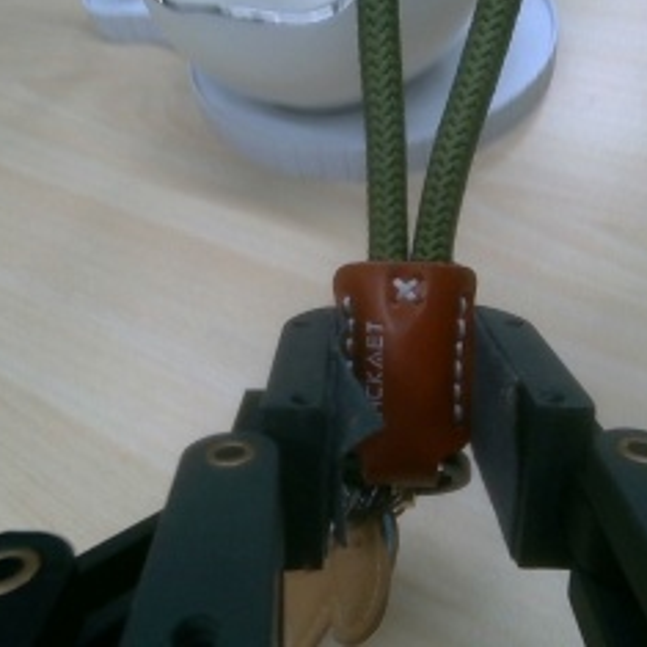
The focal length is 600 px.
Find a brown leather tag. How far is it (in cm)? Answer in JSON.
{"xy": [403, 298], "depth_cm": 7.8}
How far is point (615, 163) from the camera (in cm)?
22.2
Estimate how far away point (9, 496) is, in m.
0.18
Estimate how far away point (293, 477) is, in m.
0.07
